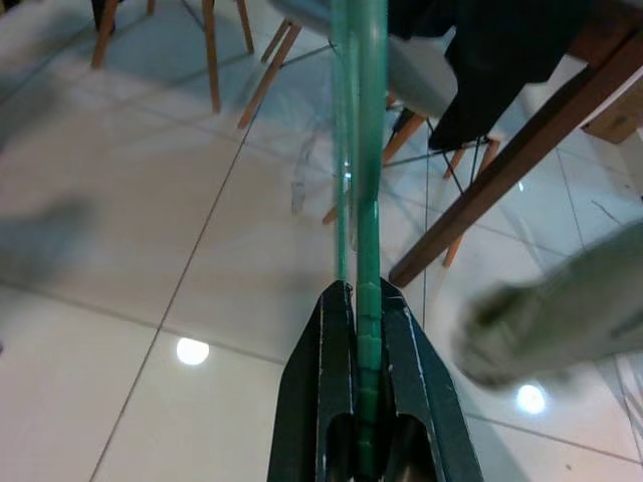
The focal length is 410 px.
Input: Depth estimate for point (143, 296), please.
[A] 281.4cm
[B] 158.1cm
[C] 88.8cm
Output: C
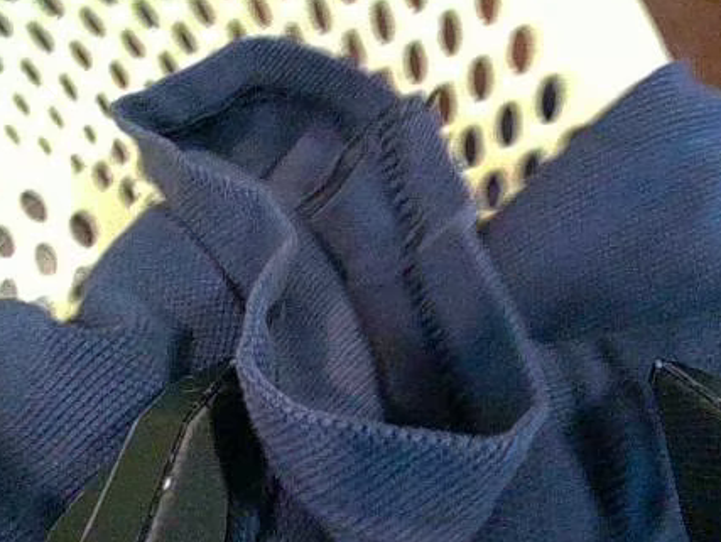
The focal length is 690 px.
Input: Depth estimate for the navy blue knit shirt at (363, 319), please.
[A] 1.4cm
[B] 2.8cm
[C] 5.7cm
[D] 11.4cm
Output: D
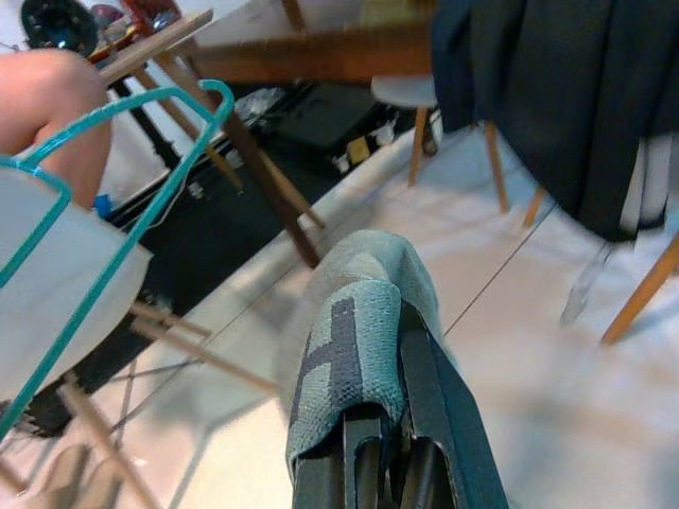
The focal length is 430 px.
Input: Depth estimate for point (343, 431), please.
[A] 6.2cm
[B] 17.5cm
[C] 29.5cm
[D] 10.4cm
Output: A
